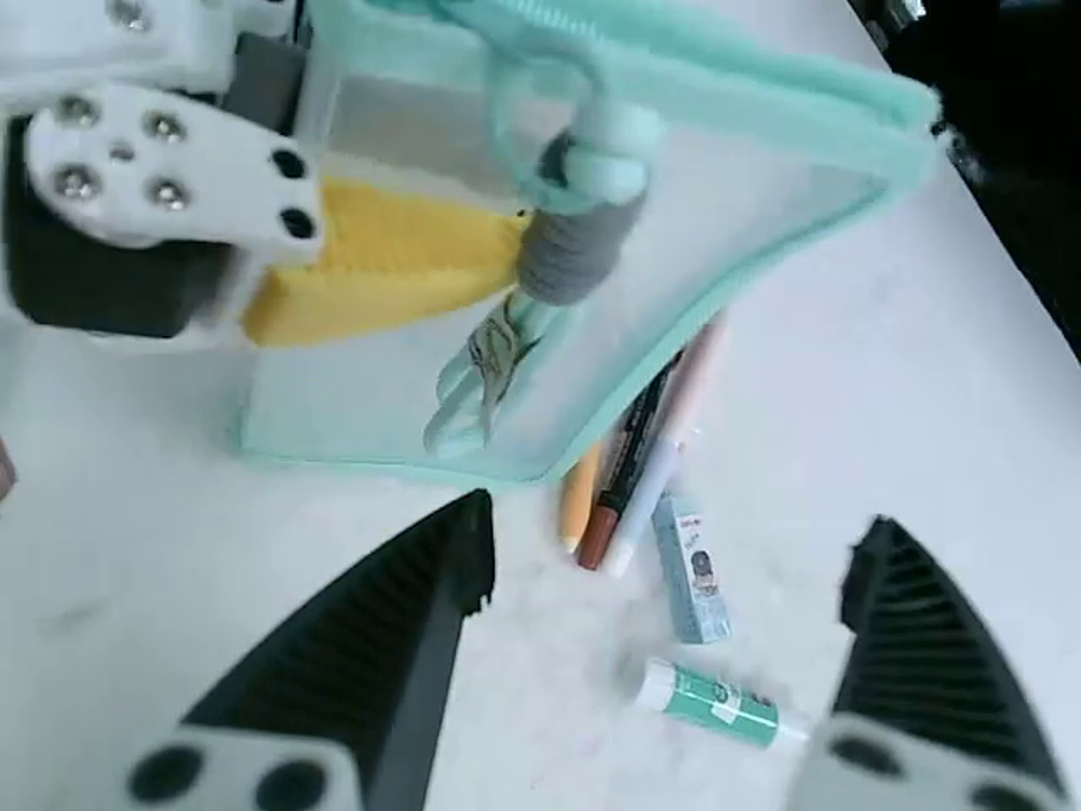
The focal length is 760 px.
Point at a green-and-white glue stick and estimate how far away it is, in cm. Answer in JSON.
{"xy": [708, 703], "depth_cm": 29.1}
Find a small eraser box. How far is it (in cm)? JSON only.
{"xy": [691, 549], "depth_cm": 32.1}
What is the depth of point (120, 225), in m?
0.090
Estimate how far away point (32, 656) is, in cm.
24.3
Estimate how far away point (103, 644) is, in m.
0.250
